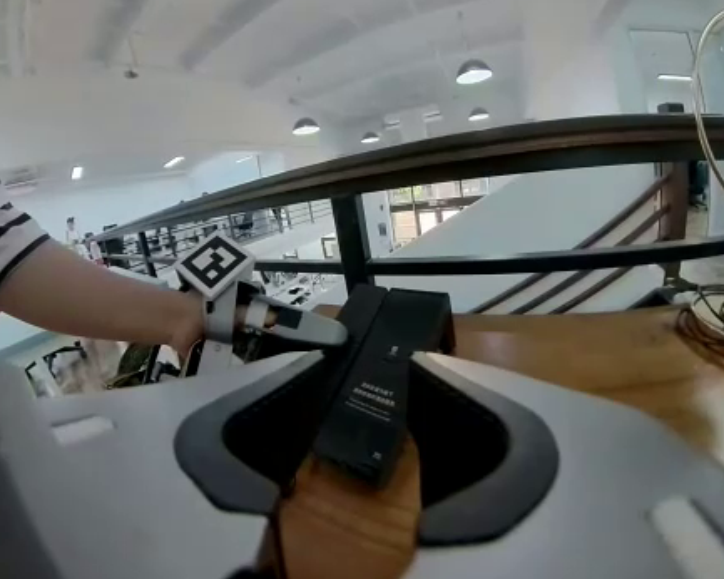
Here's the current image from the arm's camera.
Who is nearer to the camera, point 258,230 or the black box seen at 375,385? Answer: black box seen at 375,385
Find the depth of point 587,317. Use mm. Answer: 322
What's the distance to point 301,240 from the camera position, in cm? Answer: 597.9
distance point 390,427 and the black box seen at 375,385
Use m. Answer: 0.043
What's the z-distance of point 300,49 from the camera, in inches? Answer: 118.7
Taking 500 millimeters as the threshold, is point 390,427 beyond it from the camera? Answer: nope
